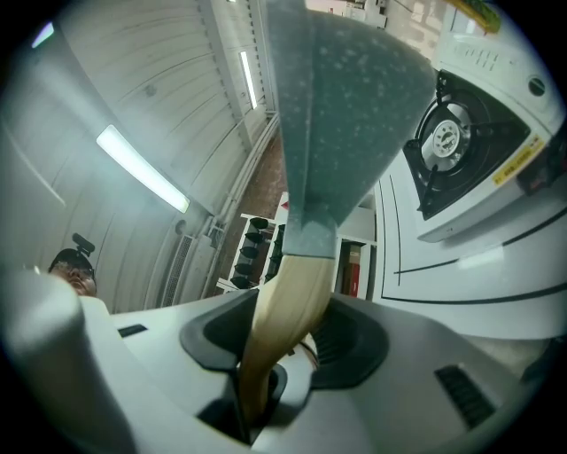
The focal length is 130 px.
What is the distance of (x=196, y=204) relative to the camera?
6.346 feet

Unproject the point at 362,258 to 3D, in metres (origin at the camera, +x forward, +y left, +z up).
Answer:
(1.694, -1.104, -0.458)

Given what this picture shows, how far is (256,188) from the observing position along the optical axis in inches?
113.93

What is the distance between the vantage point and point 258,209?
2699 mm

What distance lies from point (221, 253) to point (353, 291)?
232.3cm

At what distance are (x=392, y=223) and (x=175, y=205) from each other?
182.4cm

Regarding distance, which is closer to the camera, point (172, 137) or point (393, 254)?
point (393, 254)

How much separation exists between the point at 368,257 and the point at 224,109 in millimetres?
3483

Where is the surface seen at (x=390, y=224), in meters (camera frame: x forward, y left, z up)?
(0.390, -0.365, 0.004)

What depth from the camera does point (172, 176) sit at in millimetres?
1338

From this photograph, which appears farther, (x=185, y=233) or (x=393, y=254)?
(x=185, y=233)

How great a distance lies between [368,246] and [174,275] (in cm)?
282.5

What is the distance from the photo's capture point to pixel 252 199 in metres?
2.798

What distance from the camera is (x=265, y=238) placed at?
222.3 centimetres

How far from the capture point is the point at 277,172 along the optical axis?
118.58 inches

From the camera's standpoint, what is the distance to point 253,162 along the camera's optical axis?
2889mm

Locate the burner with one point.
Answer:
[447, 143]

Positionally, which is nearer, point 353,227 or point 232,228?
point 353,227
